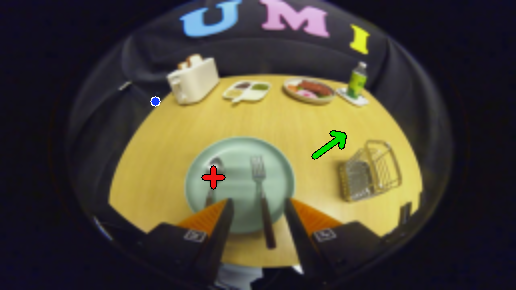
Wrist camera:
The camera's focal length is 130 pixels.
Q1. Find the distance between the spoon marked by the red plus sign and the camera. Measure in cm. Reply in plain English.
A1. In camera coordinates, the spoon marked by the red plus sign has a depth of 23.6 cm.

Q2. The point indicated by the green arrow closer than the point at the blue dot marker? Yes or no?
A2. yes

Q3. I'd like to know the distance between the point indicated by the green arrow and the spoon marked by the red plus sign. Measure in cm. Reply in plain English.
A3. From the point indicated by the green arrow to the spoon marked by the red plus sign it is 33.7 cm.

